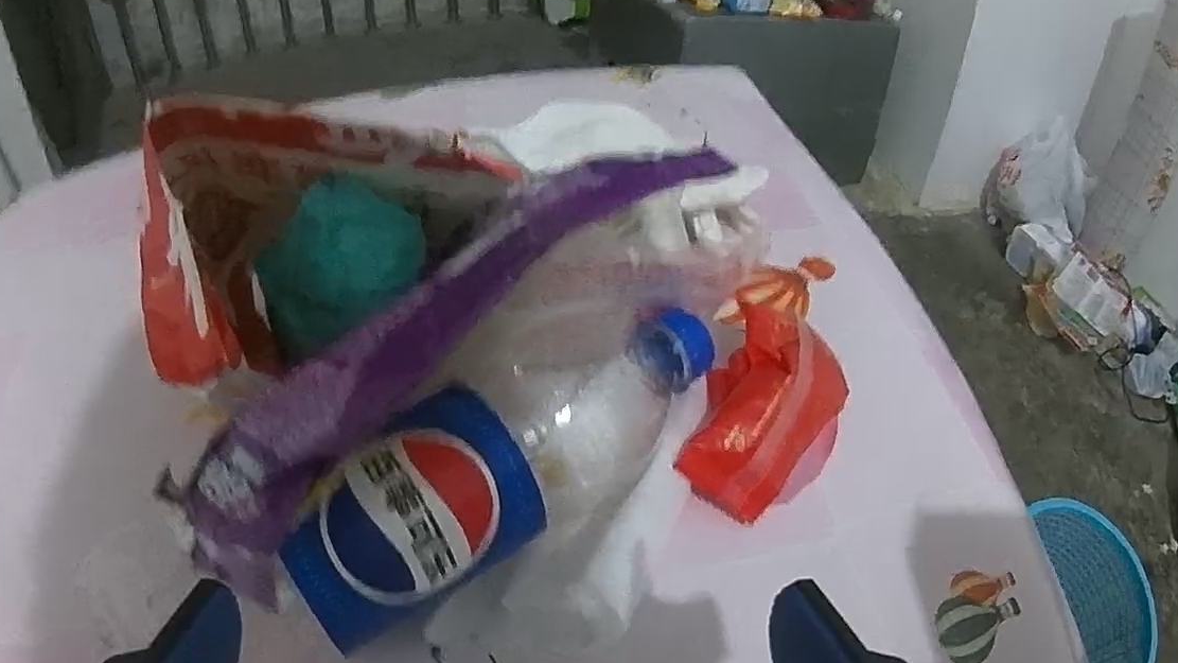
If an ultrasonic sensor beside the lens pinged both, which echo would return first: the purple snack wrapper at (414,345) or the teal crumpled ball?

The purple snack wrapper.

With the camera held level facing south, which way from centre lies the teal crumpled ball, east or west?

East.

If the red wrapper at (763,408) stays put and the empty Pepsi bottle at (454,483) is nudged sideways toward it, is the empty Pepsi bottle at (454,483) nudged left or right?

Right.

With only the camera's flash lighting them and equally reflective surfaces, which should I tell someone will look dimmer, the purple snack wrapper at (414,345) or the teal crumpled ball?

The teal crumpled ball.

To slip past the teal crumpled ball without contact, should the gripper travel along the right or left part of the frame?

Right.

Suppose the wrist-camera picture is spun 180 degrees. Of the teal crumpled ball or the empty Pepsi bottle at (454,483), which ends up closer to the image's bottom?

The teal crumpled ball.

